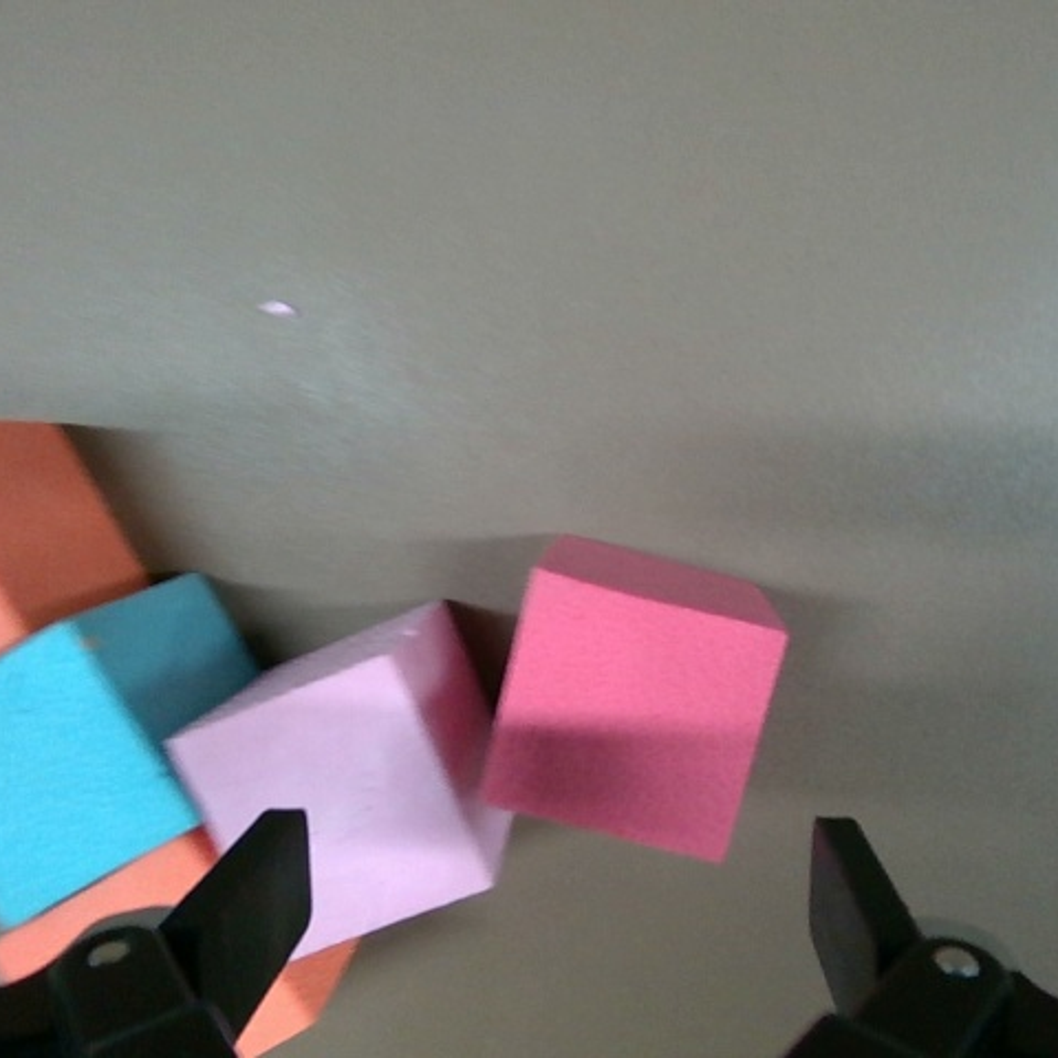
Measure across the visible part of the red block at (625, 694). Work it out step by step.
True span ≈ 6.1 cm
Opposite edges: (510, 664), (762, 731)
Apparent span = sqrt((762 - 510)^2 + (731 - 664)^2) = 261 px
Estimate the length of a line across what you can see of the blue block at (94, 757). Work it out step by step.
True span ≈ 5.8 cm
Opposite edges: (29, 639), (147, 851)
Apparent span = sqrt((147 - 29)^2 + (851 - 639)^2) = 243 px
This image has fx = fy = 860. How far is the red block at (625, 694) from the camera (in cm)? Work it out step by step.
Depth = focal length * true span / apparent span = 860 * 6.1 / 261 = 20.1 cm
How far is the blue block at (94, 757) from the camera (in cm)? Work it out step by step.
Depth = focal length * true span / apparent span = 860 * 5.8 / 243 = 20.5 cm
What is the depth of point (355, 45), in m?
0.237
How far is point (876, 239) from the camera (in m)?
0.241
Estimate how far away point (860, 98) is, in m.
0.237
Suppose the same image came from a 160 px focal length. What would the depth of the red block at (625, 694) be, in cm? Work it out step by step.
Depth = focal length * true span / apparent span = 160 * 6.1 / 261 = 3.7 cm
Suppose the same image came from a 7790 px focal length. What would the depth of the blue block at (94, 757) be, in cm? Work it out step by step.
Depth = focal length * true span / apparent span = 7790 * 5.8 / 243 = 185.9 cm
